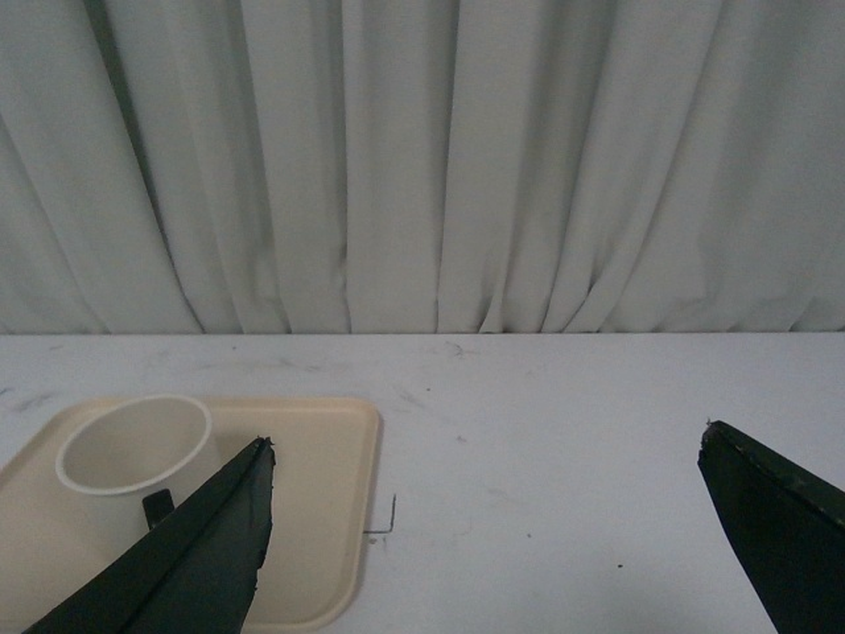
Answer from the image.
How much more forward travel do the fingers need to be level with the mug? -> 0.227 m.
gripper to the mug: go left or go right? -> Left.
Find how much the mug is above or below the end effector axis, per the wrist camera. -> Down: 0.219 m.
